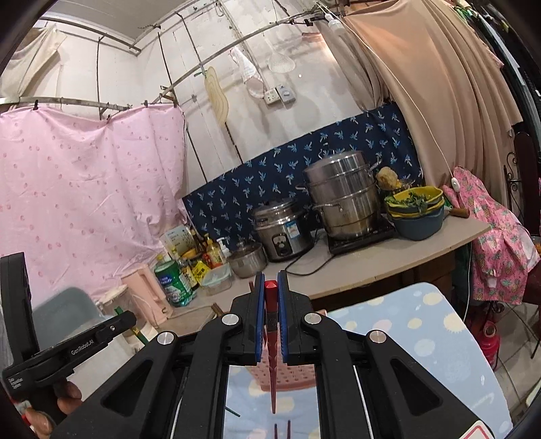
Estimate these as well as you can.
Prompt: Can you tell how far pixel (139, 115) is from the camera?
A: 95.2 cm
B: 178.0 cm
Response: A

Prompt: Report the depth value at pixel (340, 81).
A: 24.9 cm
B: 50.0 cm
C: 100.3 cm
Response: C

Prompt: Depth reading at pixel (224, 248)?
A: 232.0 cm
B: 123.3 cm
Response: B

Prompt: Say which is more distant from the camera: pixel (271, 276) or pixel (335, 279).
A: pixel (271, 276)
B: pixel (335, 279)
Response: A

